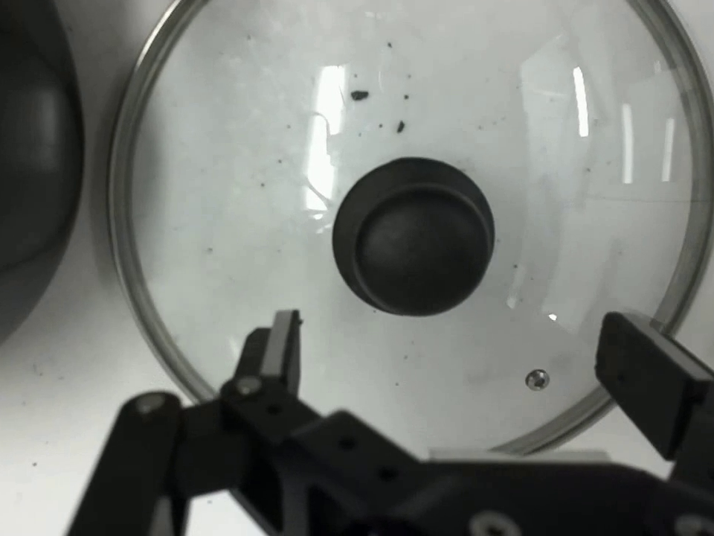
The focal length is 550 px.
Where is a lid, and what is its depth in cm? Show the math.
Pixel: (418, 168)
Endpoints: (112, 226), (711, 226)
Size in the image = 711 - 112 = 599 px
Actual size ≈ 25.7 cm
Depth = focal length * actual size / size in the image = 550 * 25.7 / 599 = 23.6 cm
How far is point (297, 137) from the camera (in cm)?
22.6
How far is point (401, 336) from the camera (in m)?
0.247
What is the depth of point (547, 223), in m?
0.234
